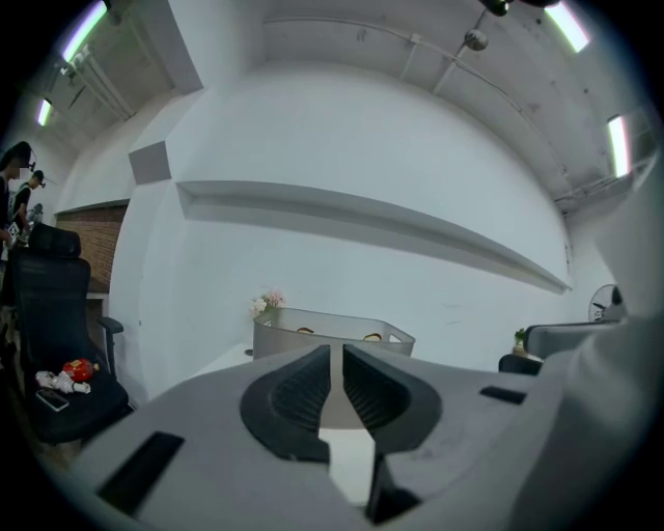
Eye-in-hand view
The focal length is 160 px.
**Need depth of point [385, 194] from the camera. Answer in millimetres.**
Roughly 625 millimetres from the viewpoint.

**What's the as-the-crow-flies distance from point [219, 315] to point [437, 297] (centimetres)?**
Looks like 115.0 centimetres.

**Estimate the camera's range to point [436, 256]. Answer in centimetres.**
Looks like 80.1 centimetres.

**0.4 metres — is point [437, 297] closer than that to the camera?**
No

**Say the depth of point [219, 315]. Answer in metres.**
Roughly 0.647 metres from the viewpoint.

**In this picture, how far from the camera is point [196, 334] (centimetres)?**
I'd estimate 61.8 centimetres.

